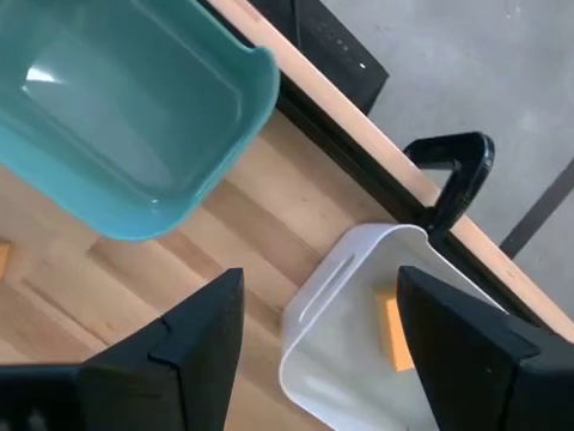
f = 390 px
<question>how much distance between gripper fingers and the white-grey bin at (353, 347)</question>
<answer>around 10.3 in</answer>
<question>Is the teal bin at (103, 108) to the gripper's left or to its right?</question>
<answer>left</answer>
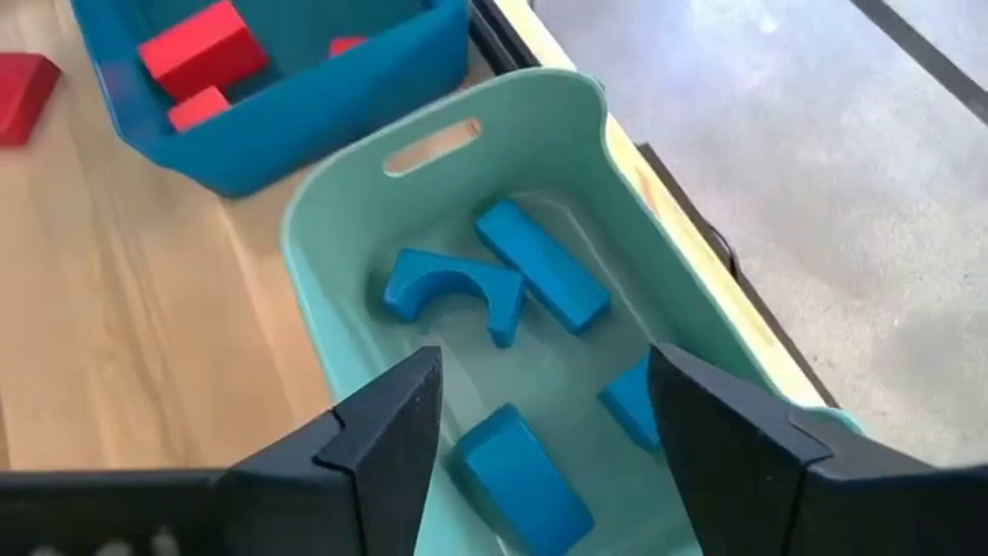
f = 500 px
<question>how much distance between gripper fingers and the teal bin at (448, 232)</question>
<answer>around 6.8 in</answer>
